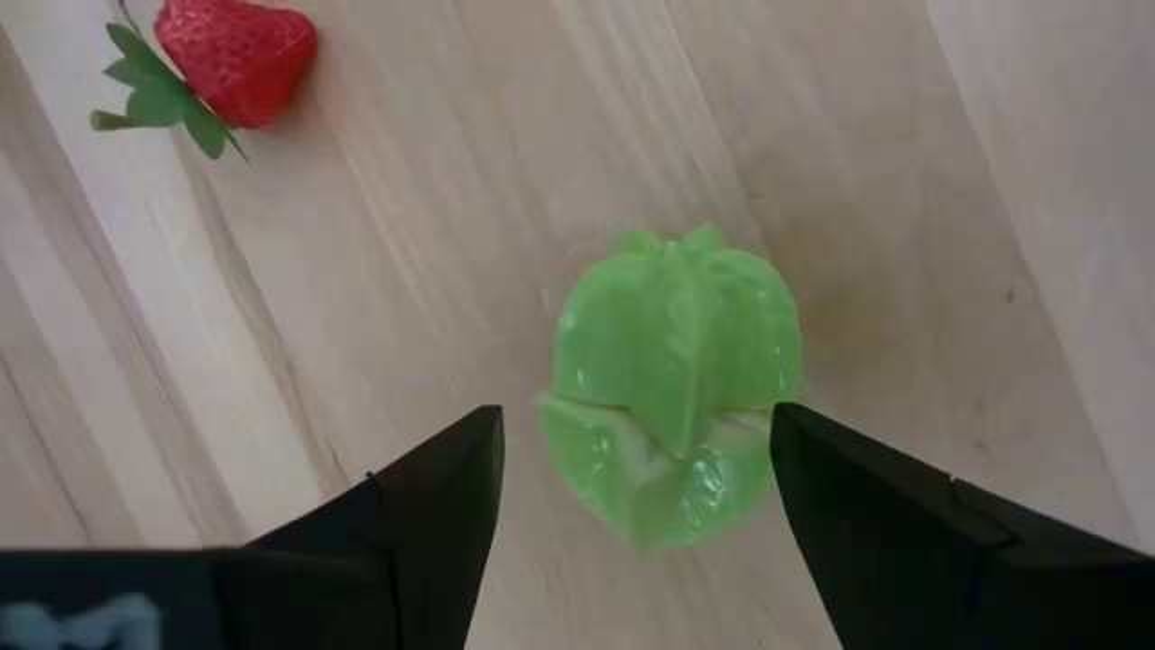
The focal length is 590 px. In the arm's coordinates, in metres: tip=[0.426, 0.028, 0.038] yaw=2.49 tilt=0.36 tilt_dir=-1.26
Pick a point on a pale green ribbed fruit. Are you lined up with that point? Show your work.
Pale green ribbed fruit: at (672, 401)
Spot straight below the gripper: (636, 427)
Gap right in the picture ~ 0.007 m
Gap up in the picture ~ 0.006 m
Picture right, in the arm's axes = (cos(yaw), sin(yaw)) = (cos(2.49), sin(2.49)) = (-0.795, 0.606)
Picture up, in the arm's axes = (-sin(yaw), cos(yaw)) = (-0.606, -0.795)
Move = gap right * picture right + gap up * picture up = 0.007 * (-0.795, 0.606) + 0.006 * (-0.606, -0.795) = (-0.009, -0.001) m
Target = tip + move = (0.426, 0.028) + (-0.009, -0.001) = (0.417, 0.027) m
Distance to move = sqrt((-0.009)**2 + (-0.001)**2) = 0.009 m
Lined up (within 0.02 m)? 0.009 < 0.02, so yes
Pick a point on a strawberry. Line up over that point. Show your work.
Strawberry: at (231, 60)
Spot straight below the gripper: (636, 427)
Gap right in the picture ~ -0.104 m
Gap up in the picture ~ 0.077 m
Picture right, in the arm's axes = (cos(yaw), sin(yaw)) = (cos(2.49), sin(2.49)) = (-0.795, 0.606)
Picture up, in the arm's axes = (-sin(yaw), cos(yaw)) = (-0.606, -0.795)
Move = gap right * picture right + gap up * picture up = -0.104 * (-0.795, 0.606) + 0.077 * (-0.606, -0.795) = (0.036, -0.124) m
Target = tip + move = (0.426, 0.028) + (0.036, -0.124) = (0.462, -0.096) m
Distance to move = sqrt(0.036**2 + (-0.124)**2) = 0.129 m
Lined up to begin with (within 0.02 m)? 0.129 >= 0.02, so no
